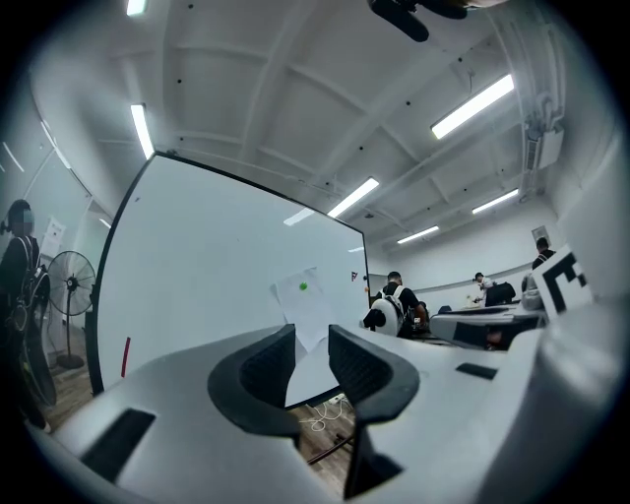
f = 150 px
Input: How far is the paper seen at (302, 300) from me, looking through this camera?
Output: That's 59.1 cm.
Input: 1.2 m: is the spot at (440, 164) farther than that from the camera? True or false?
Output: true
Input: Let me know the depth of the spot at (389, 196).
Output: Somewhere near 337.9 cm.
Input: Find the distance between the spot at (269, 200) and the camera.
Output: The spot at (269, 200) sits about 62.3 cm away.
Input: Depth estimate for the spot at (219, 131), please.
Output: 194.4 cm.
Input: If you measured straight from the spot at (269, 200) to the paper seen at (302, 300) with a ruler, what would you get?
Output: My estimate is 45.7 cm.
